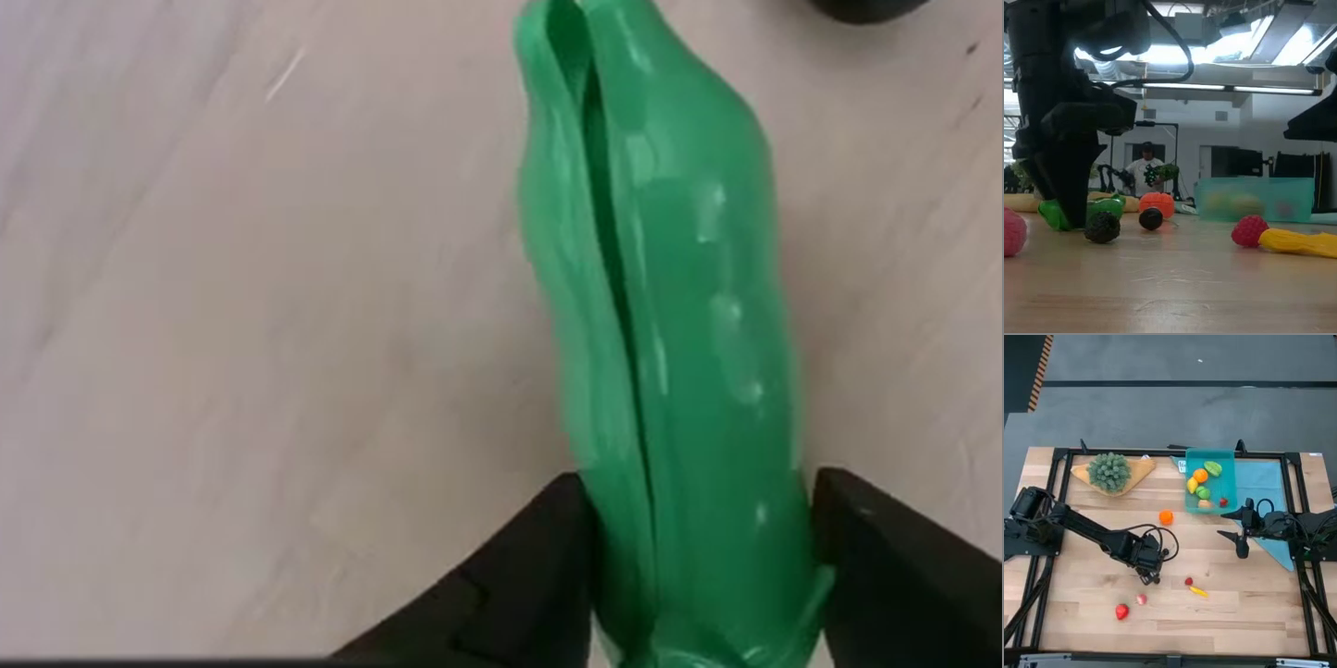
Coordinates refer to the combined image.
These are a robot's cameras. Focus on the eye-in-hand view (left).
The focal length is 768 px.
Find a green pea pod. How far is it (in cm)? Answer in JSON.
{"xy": [668, 296], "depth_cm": 7.7}
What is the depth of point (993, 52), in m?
0.103
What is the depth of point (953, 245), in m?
0.106
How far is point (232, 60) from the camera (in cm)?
10.1
